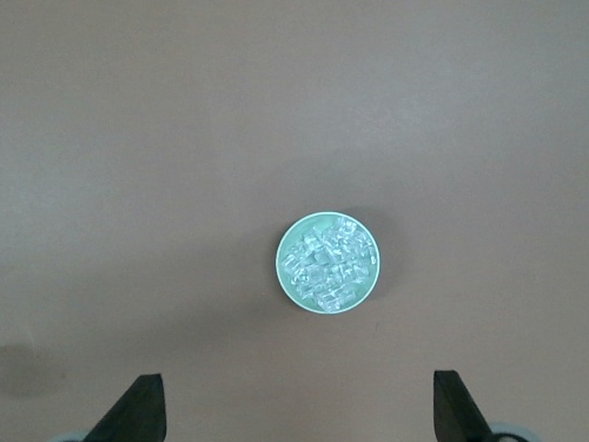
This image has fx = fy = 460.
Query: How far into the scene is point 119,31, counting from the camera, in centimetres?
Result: The depth is 62.1 cm.
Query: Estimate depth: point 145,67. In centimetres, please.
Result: Approximately 62.5 cm.
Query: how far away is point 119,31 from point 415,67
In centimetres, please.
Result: approx 39.8 cm
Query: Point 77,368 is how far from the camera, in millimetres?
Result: It's about 687 mm away.
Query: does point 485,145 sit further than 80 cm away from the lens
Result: no
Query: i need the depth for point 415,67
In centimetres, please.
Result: Point 415,67 sits about 59.5 cm away.
